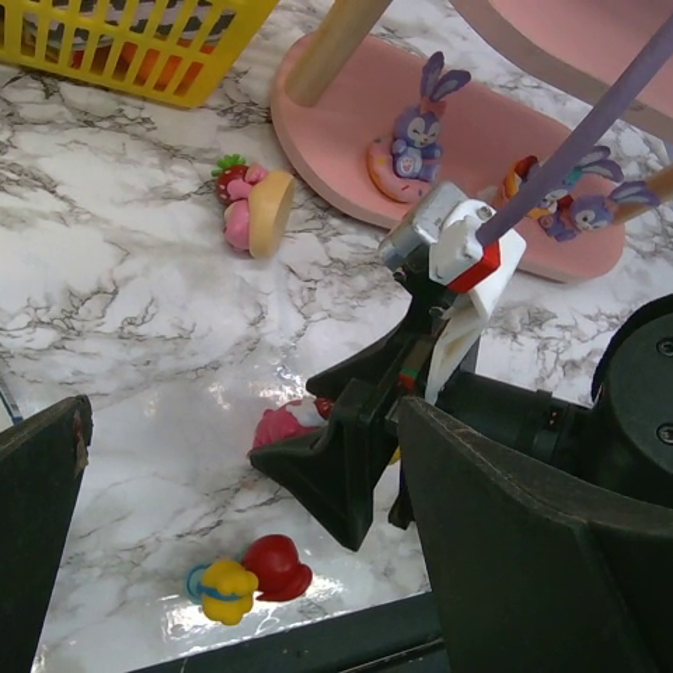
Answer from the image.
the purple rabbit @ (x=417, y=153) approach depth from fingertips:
299 mm
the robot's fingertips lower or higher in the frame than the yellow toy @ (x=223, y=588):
Higher
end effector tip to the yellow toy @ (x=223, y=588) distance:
173 mm
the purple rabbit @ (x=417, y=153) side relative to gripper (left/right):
Right
